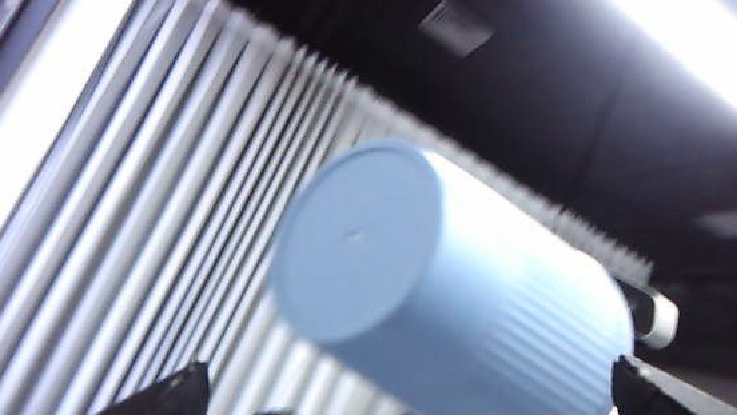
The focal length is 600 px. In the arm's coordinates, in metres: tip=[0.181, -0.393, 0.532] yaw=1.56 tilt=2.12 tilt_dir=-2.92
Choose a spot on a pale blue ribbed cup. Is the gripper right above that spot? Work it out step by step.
Pale blue ribbed cup: at (430, 307)
Spot straight below the gripper: (411, 378)
Offset right in the image ≈ -0.002 m
Offset up in the image ≈ 0.002 m
Image right, in the arm's axes = (cos(yaw), sin(yaw)) = (cos(1.56), sin(1.56)) = (0.011, 1.000)
Image up, in the arm's axes = (-sin(yaw), cos(yaw)) = (-1.000, 0.011)
Move = offset right × image right + offset up × image up = -0.002 × (0.011, 1.000) + 0.002 × (-1.000, 0.011) = (-0.002, -0.002) m
Target = tip + move = (0.181, -0.393) + (-0.002, -0.002) = (0.179, -0.395) m
Distance to move = √((-0.002)² + (-0.002)²) = 0.003 m
Lined up (within 0.02 m)? 0.003 < 0.02, so yes
